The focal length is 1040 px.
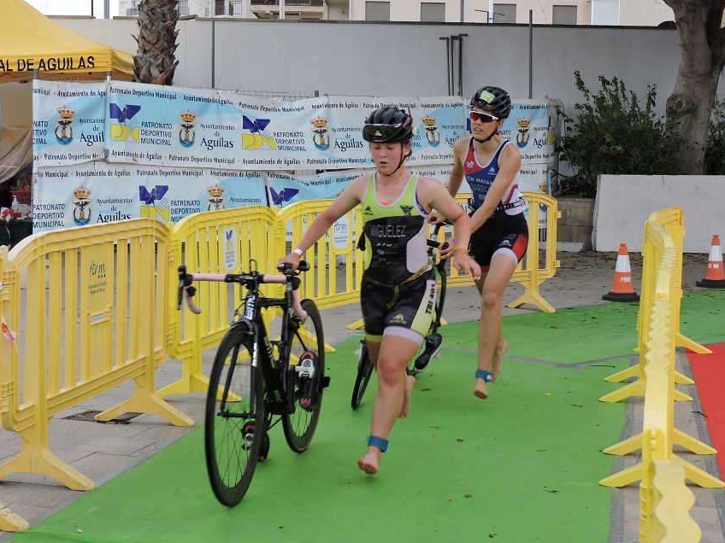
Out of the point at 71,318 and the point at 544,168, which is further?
the point at 544,168

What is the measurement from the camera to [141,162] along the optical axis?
13565 mm

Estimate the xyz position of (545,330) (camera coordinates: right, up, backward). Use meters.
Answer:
(1.78, -0.58, -10.17)

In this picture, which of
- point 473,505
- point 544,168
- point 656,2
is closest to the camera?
point 473,505

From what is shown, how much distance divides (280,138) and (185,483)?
10149 millimetres

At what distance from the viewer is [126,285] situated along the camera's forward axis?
5.95 meters

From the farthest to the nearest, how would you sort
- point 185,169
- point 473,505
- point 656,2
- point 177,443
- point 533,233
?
point 656,2, point 185,169, point 533,233, point 177,443, point 473,505

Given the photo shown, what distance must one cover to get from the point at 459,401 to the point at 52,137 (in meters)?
7.74

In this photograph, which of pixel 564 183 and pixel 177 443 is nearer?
pixel 177 443

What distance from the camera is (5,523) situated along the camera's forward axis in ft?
15.1

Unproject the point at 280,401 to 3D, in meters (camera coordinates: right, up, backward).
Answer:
(-0.41, -0.66, -5.29)

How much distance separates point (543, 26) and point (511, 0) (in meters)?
44.6

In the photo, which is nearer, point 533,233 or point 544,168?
point 533,233

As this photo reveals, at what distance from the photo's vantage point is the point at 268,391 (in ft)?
17.1

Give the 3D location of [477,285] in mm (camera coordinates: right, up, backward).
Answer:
(831, -102, -7550)

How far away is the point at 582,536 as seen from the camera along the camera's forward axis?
4.56 meters

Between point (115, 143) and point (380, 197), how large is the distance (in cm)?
849

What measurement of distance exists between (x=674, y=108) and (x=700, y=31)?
1357 mm

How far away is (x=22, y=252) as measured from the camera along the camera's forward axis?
4923 mm

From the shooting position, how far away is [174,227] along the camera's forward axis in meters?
6.67

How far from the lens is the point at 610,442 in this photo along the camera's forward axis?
242 inches

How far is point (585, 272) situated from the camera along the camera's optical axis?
14842mm

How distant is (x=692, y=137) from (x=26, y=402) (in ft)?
50.8
